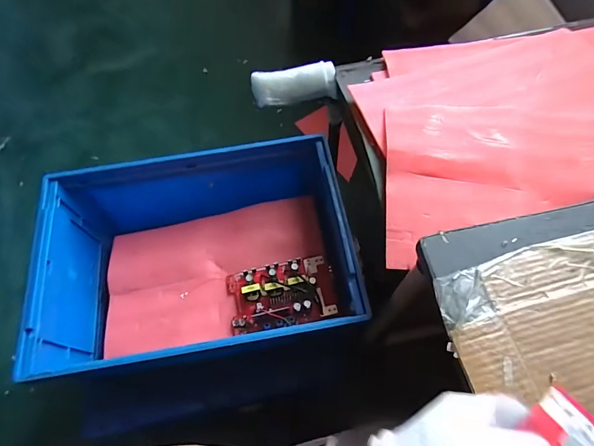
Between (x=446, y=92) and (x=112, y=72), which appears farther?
(x=112, y=72)

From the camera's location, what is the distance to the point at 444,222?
521 millimetres

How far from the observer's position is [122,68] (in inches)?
59.15

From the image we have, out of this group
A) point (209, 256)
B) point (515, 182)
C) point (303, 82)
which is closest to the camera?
point (515, 182)

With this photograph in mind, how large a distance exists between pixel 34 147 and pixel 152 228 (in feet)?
2.94

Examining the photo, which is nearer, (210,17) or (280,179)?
(280,179)

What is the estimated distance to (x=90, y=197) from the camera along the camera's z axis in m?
0.75

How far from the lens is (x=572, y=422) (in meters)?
0.27

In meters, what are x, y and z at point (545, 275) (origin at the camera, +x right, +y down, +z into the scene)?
(0.255, 0.054, 0.387)

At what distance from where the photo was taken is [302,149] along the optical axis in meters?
0.74

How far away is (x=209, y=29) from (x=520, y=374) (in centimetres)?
167.8

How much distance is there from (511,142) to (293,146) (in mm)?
373

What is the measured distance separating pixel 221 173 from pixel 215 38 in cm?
108.0

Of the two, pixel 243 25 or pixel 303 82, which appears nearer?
pixel 303 82

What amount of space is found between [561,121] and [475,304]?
402 millimetres

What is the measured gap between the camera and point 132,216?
80.0 centimetres

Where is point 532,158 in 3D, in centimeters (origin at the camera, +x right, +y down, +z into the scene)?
(34.7, -9.5, 55.7)

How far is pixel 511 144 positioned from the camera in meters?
0.56

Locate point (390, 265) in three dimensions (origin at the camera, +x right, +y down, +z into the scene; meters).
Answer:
(0.128, 0.058, 0.516)

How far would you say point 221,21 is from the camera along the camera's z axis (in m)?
1.60

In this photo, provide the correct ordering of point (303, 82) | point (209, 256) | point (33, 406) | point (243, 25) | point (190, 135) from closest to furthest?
1. point (303, 82)
2. point (209, 256)
3. point (33, 406)
4. point (190, 135)
5. point (243, 25)

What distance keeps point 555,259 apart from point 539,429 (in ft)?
0.63

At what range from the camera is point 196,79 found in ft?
4.98
